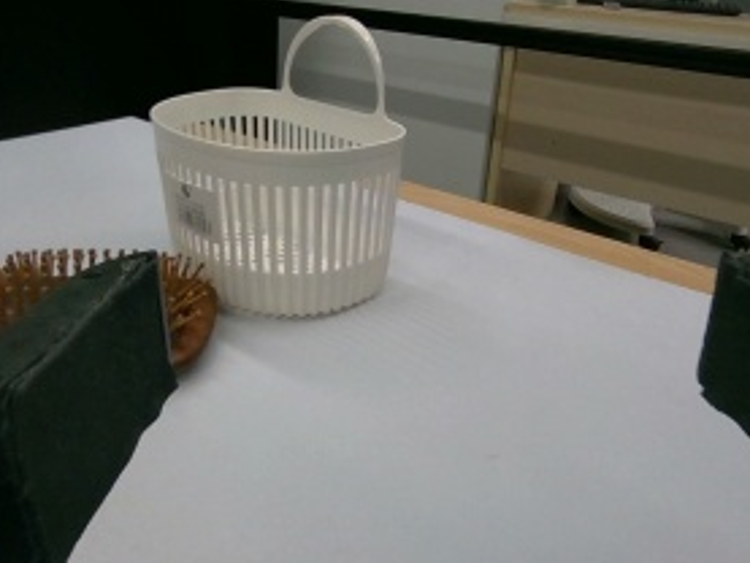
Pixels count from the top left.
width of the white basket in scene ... 141 mm
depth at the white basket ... 287 mm
